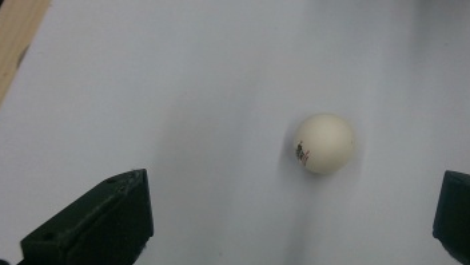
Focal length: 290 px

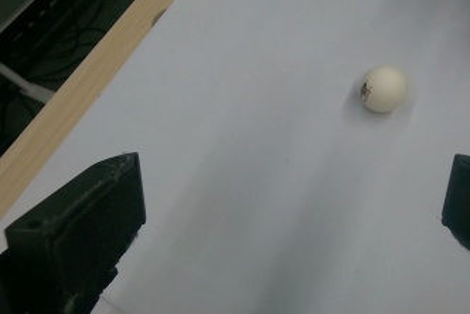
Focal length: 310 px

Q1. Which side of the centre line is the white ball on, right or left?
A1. right

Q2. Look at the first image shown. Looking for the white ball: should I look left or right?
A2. right

